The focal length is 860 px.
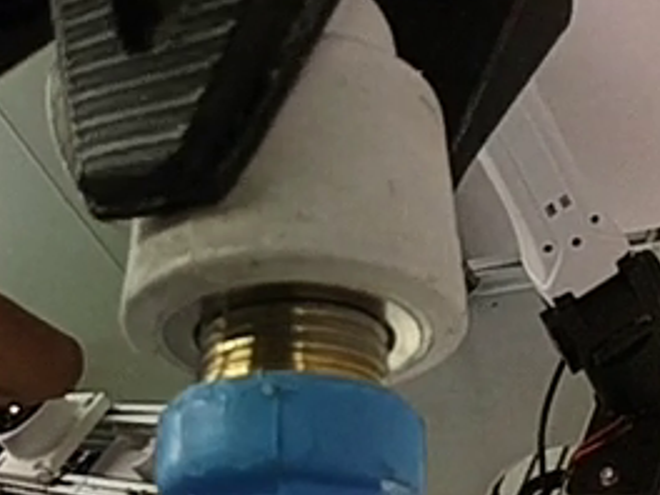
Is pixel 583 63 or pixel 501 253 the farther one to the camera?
pixel 501 253

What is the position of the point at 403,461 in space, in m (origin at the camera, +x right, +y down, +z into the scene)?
(0.008, 0.022, 0.086)

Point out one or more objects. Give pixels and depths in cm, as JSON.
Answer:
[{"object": "white fitting", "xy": [301, 221], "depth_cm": 8.5}]

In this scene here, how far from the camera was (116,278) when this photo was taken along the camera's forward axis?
2.001 metres

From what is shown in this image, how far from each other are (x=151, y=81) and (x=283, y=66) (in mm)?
13

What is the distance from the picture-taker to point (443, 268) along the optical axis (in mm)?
92

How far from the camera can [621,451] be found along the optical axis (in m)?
0.586

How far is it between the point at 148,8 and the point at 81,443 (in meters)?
1.075

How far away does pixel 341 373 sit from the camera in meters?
0.088

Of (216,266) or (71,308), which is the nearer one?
(216,266)

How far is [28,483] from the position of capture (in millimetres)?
1053

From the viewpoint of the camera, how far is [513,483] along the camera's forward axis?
25.17 inches

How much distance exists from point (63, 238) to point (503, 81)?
198.6 centimetres

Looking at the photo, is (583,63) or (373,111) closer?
(373,111)

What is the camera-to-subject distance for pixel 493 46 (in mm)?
130

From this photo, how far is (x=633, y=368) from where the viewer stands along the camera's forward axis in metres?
0.586

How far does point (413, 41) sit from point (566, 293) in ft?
1.425

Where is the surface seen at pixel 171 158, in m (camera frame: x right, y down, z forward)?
(-0.015, -0.008, 0.081)
